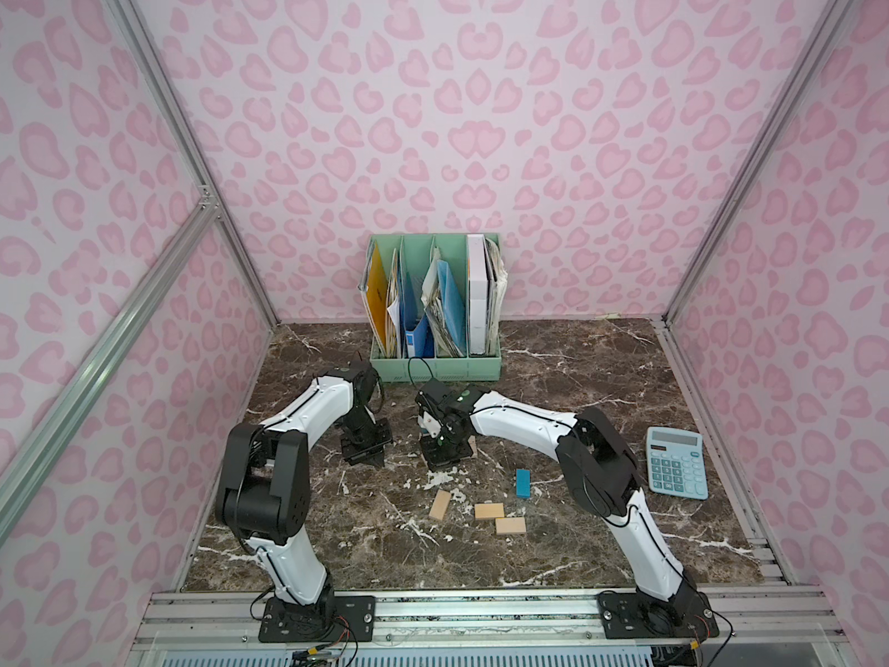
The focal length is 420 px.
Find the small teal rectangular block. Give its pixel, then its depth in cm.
(524, 477), 91.5 cm
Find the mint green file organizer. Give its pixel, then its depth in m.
(435, 299), 0.959 m
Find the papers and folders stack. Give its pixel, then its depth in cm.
(422, 304), 96.0 cm
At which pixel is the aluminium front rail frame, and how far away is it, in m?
(190, 626), 0.748 m
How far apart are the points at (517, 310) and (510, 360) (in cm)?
19.2
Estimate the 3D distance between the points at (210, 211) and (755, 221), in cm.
121.3
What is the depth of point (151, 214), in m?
0.789
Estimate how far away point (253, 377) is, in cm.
115.6
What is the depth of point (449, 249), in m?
1.057
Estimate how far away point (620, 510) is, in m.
0.567
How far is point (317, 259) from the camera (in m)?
1.116
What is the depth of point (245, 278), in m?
1.105
